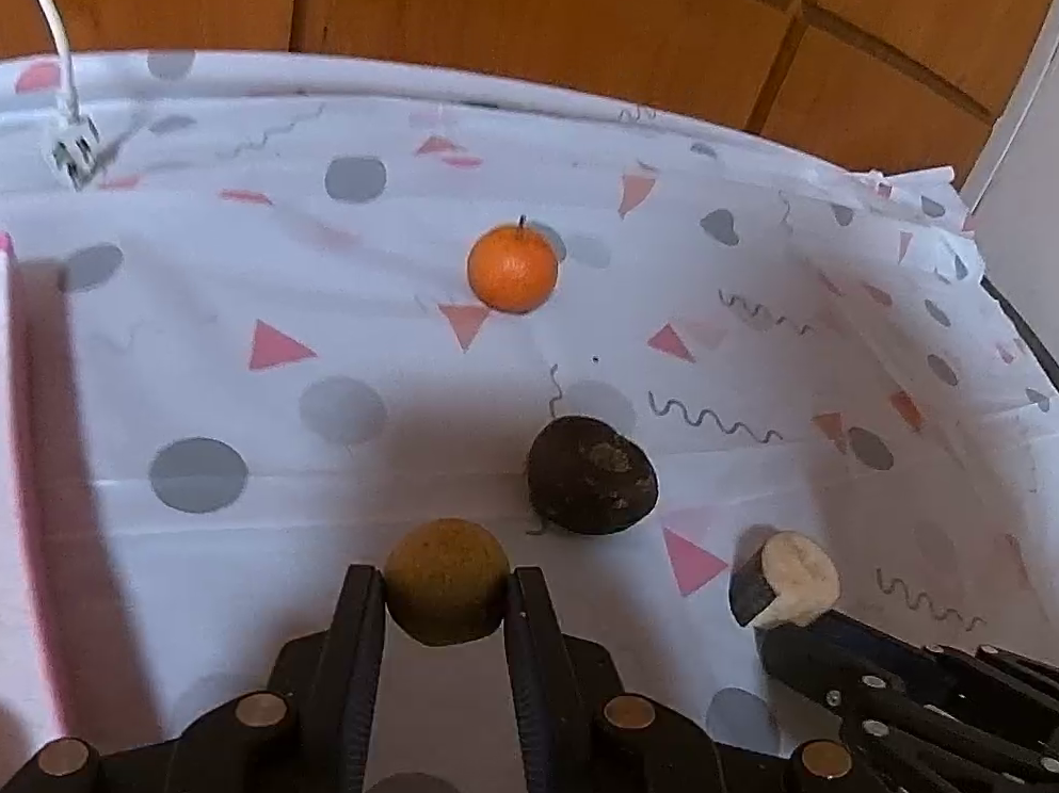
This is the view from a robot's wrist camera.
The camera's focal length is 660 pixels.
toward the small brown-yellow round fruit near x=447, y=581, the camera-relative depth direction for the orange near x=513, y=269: closer
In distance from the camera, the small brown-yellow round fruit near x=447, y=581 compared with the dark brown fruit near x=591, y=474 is closer.
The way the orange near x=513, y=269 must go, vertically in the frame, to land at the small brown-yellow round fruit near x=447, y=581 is down.
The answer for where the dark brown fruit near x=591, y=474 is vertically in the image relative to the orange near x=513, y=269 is down.
